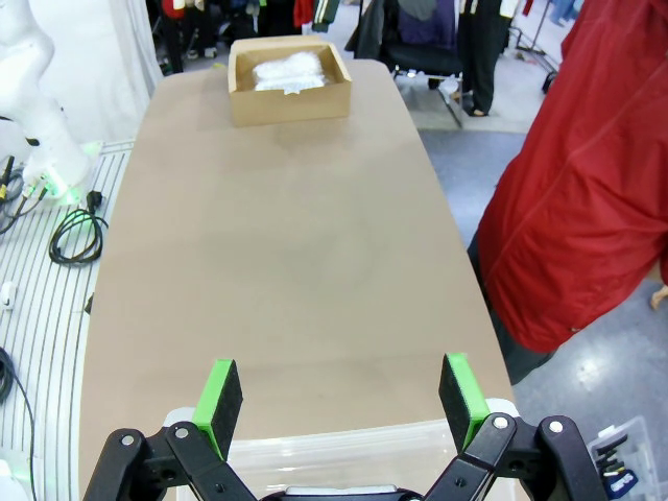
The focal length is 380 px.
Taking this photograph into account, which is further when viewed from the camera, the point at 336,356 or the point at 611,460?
the point at 611,460

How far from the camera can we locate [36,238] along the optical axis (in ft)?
2.36

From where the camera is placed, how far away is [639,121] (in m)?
0.34

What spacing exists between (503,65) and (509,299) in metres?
3.08

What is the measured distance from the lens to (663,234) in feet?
1.34

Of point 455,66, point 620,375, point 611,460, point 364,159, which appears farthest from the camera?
point 455,66

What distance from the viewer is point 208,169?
0.67m

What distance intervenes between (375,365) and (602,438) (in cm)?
133.6

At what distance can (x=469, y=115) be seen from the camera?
7.644 feet

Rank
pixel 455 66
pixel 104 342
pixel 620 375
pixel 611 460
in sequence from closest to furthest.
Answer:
pixel 104 342
pixel 611 460
pixel 620 375
pixel 455 66

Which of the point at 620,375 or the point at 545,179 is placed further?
the point at 620,375

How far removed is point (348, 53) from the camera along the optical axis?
241.3cm

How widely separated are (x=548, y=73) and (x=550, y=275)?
10.822 feet

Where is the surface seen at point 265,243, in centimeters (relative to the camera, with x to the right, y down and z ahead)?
(-10.6, -2.3, 58.0)

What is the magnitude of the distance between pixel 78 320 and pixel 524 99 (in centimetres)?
312.1

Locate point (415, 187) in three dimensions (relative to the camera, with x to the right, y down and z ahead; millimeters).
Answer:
(145, -128, 663)

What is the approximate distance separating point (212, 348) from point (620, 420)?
5.770ft

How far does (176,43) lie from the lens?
1.84m

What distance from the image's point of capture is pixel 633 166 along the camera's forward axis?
375 mm

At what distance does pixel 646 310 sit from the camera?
1586mm

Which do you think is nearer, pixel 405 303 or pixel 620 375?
pixel 405 303

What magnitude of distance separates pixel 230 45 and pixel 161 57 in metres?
0.61

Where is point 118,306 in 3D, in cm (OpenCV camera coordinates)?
(-32.4, 7.1, 50.5)
